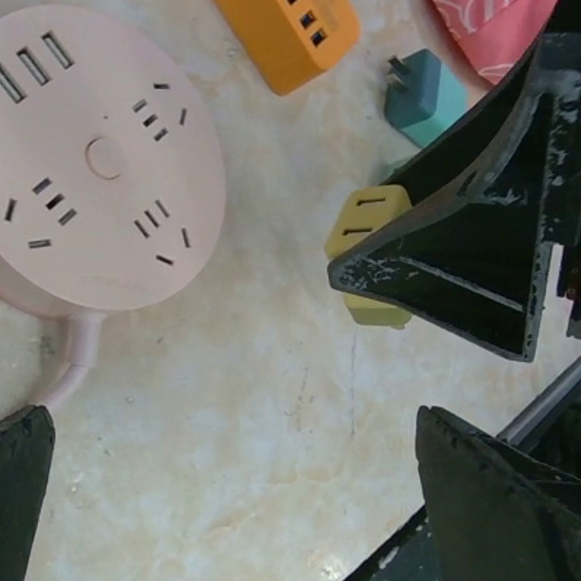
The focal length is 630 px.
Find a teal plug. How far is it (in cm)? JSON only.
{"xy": [425, 94], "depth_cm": 35.8}
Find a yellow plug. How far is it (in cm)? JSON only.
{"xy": [378, 203], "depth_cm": 25.2}
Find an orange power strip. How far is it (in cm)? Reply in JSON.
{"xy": [297, 27], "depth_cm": 28.7}
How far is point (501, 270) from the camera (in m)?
0.20
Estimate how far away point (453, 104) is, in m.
0.37
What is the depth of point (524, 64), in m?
0.20
